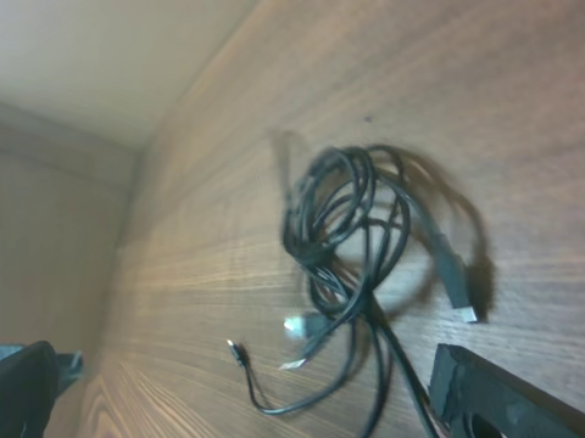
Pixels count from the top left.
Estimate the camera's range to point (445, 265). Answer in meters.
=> 0.197
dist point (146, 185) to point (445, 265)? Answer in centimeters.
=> 74.1
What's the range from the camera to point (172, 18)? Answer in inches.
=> 22.7
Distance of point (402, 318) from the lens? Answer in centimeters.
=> 21.3
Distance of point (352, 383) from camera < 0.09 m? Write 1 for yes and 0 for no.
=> 0
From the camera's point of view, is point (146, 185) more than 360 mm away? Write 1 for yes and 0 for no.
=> 1
